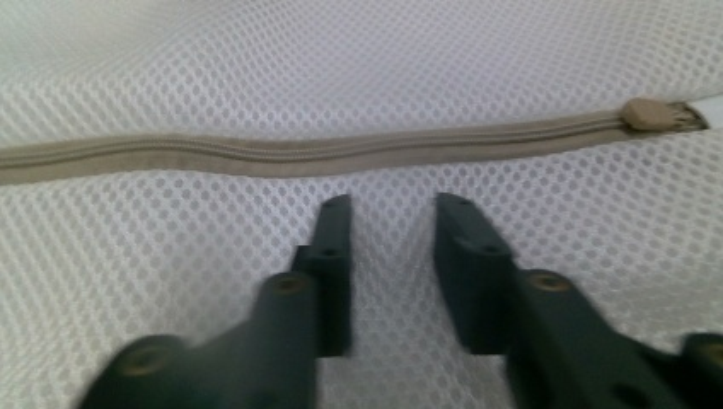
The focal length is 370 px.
Prompt: Find the distance between the point at column 133, row 215 and the camera. Tell me briefly.
Response: Around 153 millimetres.

Prompt: Guess how far the point at column 227, row 179 is from the lens. Tell me briefly.
Response: Somewhere near 165 millimetres.

Prompt: How far away from the viewer does the point at column 67, row 172 sit? Tell me briefly.
Response: Approximately 164 millimetres.

Prompt: closer one? the point at column 84, row 171 / the point at column 722, row 191
Tell me briefly.
Response: the point at column 722, row 191

